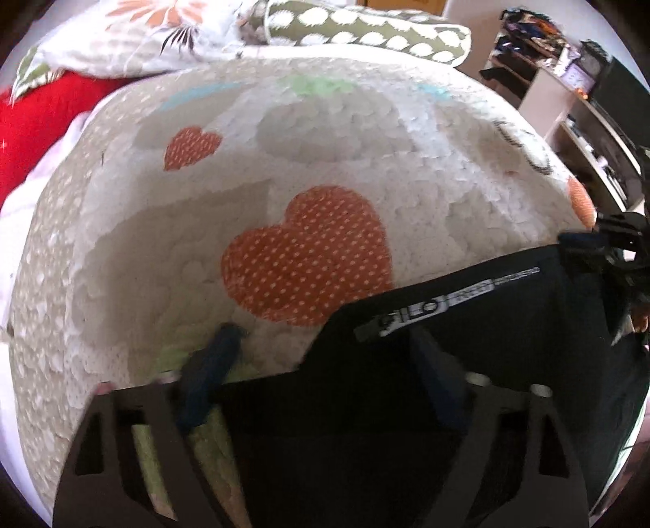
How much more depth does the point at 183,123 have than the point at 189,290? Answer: Approx. 5.1 centimetres.
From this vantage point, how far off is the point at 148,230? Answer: Approx. 12.3 centimetres.
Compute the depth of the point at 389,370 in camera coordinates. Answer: Approx. 10.4 centimetres.
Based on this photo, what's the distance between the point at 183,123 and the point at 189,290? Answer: Approx. 15.1 centimetres.
